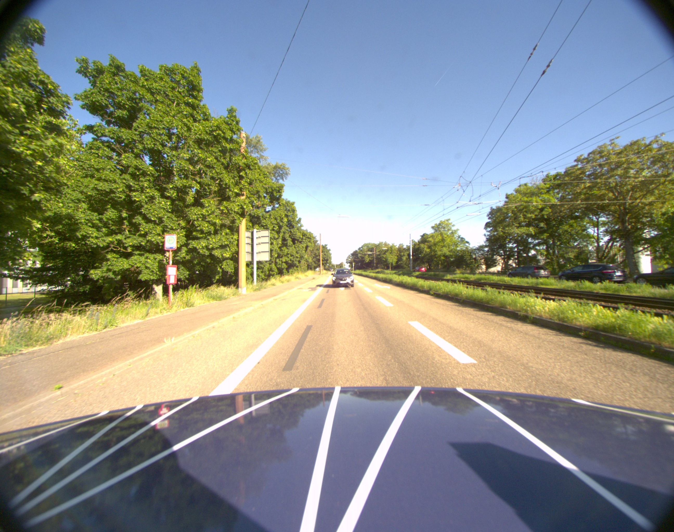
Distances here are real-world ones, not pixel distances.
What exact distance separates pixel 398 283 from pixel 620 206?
2226 cm

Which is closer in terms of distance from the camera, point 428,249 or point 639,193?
point 639,193

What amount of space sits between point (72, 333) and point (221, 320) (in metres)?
3.44

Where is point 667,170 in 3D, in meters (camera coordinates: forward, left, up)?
(18.54, -25.82, 7.66)

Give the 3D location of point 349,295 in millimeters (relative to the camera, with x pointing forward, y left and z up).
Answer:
(14073, -637, -1612)

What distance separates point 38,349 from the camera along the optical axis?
16.5 feet

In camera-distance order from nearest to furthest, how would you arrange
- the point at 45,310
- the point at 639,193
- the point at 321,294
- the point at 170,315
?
the point at 170,315 < the point at 321,294 < the point at 45,310 < the point at 639,193

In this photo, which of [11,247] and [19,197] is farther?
[11,247]

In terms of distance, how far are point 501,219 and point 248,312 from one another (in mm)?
43440

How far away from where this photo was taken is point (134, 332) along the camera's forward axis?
21.8 ft

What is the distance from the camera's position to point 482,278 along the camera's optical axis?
864 inches

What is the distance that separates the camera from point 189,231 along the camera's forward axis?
1273 cm

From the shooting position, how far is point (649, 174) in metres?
22.2

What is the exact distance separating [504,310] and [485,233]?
34.9 metres

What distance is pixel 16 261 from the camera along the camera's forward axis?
5.04 meters

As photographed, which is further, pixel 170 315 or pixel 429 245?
pixel 429 245

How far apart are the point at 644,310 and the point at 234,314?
13820 millimetres

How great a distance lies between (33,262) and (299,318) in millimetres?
6469

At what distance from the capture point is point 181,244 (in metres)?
11.1

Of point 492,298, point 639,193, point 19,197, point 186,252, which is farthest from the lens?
point 639,193

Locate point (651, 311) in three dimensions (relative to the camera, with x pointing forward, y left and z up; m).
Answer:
(7.84, -10.37, -1.40)

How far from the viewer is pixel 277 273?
3628 cm

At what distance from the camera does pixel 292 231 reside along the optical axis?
116 ft
